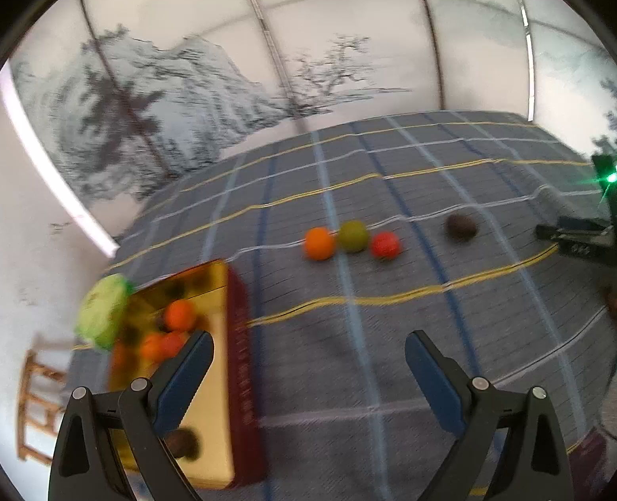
* **the red fruit at pixel (385,245) range from camera (m):** 0.25
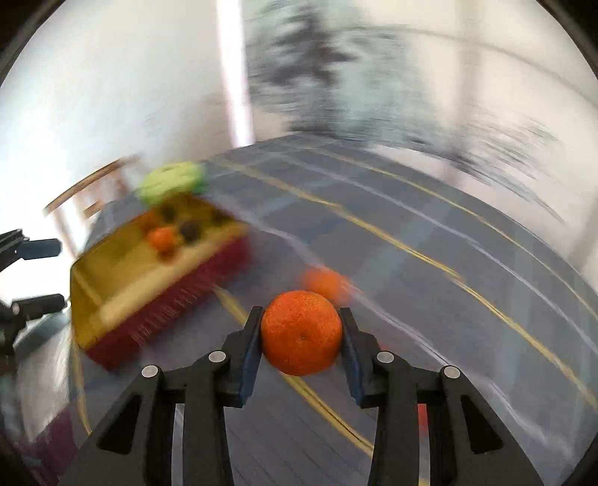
* **the blue-grey checked cloth at pixel (429,262) range from camera (m):** 0.27
